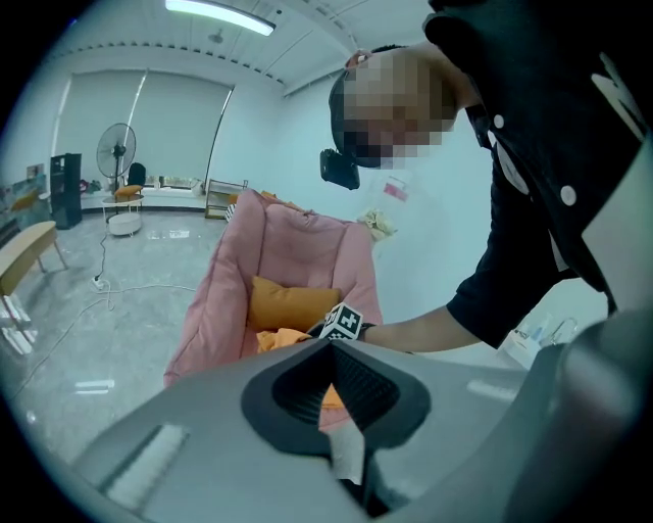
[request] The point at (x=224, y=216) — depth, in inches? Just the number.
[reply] 97.3
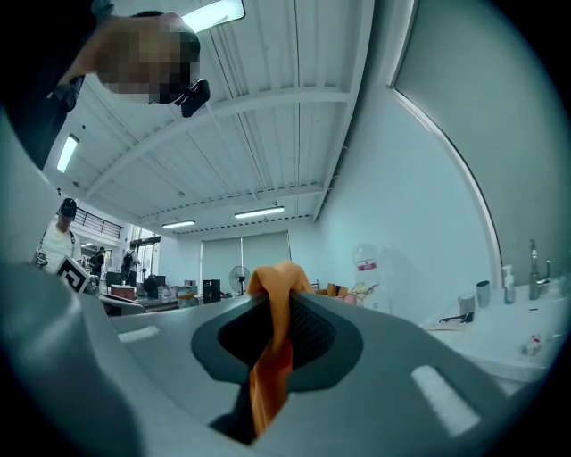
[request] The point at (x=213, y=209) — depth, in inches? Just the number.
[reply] 112.8
